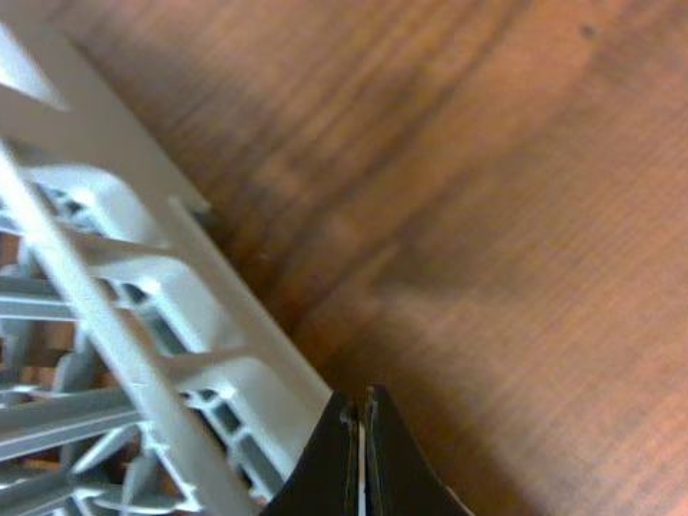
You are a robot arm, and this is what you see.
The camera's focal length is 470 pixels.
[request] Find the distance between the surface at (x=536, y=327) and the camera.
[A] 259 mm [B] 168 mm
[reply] [B]
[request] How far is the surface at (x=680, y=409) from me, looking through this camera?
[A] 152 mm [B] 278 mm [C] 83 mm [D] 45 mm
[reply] [A]
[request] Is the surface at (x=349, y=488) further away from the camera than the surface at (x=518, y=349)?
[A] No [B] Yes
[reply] [A]
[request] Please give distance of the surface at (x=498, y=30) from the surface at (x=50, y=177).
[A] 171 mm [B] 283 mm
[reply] [A]
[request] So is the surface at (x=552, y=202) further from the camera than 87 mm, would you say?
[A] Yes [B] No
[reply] [A]
